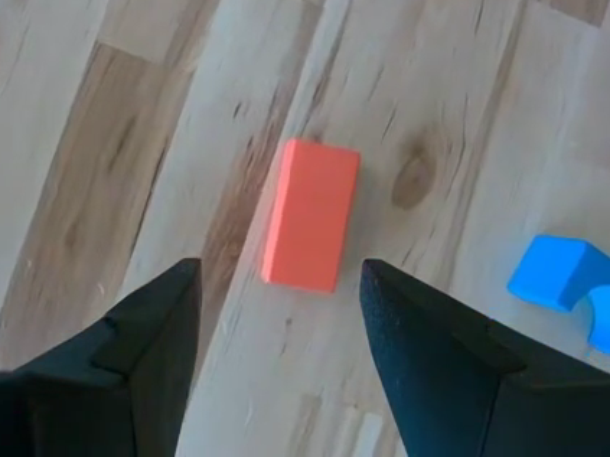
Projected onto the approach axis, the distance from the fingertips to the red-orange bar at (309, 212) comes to 8.2cm.
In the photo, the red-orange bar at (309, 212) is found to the right of the gripper.
